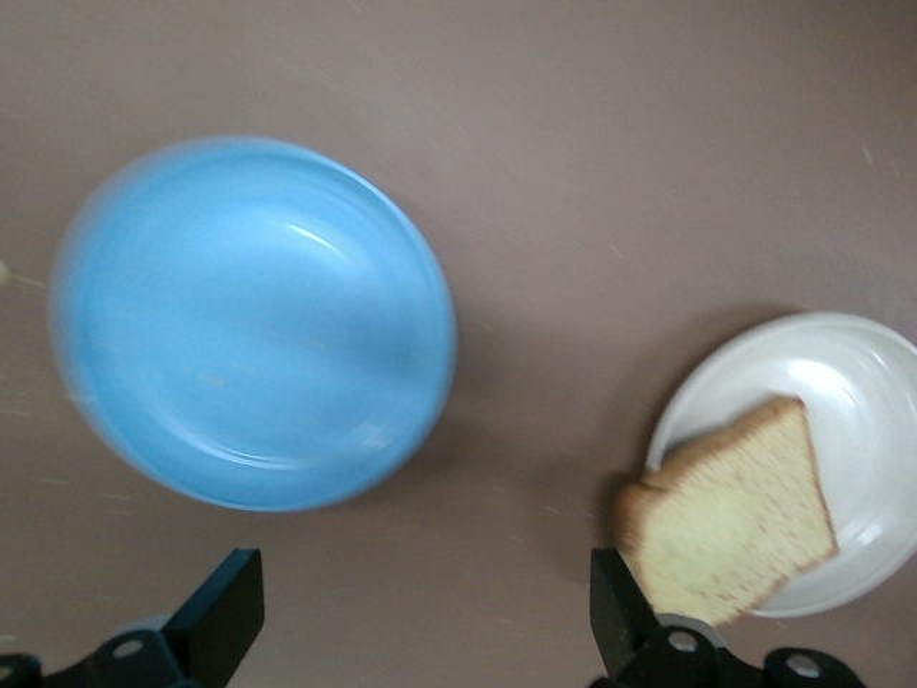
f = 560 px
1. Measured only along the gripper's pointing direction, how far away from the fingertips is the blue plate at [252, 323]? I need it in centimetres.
15.1
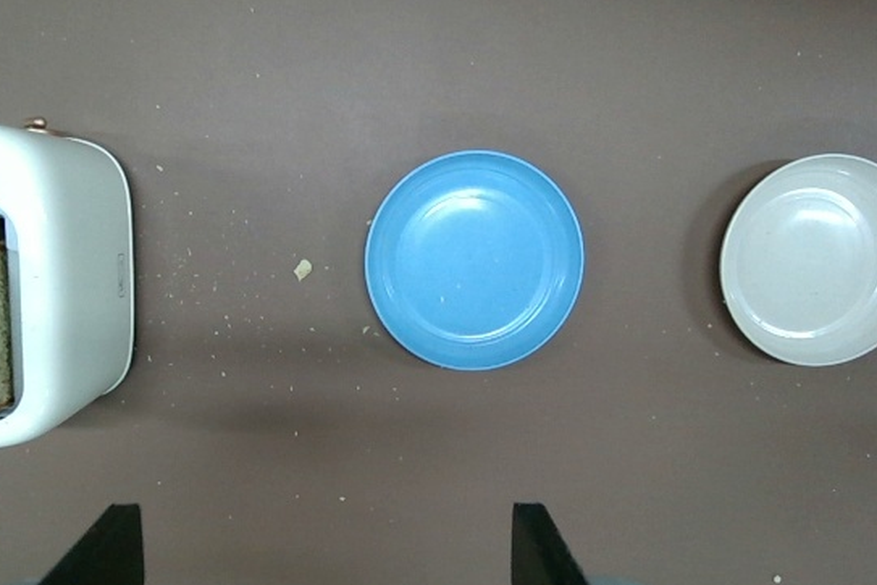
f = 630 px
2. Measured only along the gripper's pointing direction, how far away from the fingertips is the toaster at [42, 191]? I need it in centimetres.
25.6
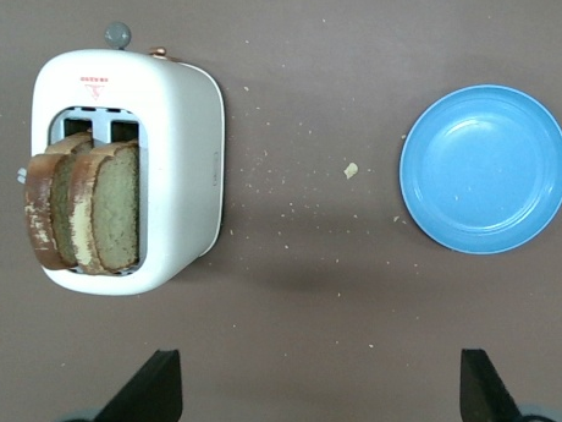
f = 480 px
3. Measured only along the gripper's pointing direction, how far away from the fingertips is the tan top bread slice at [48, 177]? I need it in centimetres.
19.7
